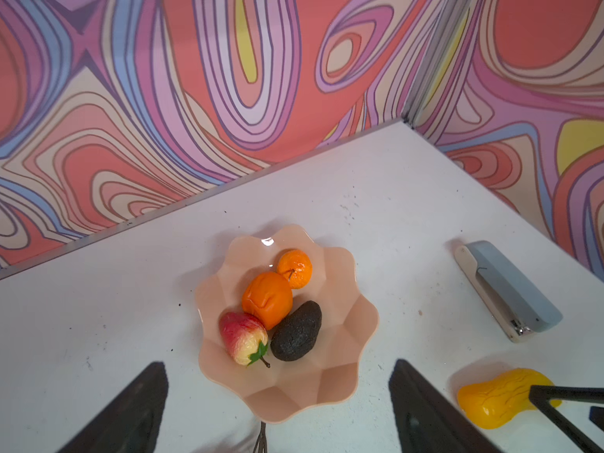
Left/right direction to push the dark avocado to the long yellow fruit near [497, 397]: right.
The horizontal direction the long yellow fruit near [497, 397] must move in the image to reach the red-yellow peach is left.
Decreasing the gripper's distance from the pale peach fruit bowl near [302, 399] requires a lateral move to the right.
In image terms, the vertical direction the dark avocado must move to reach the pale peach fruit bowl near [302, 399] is down.
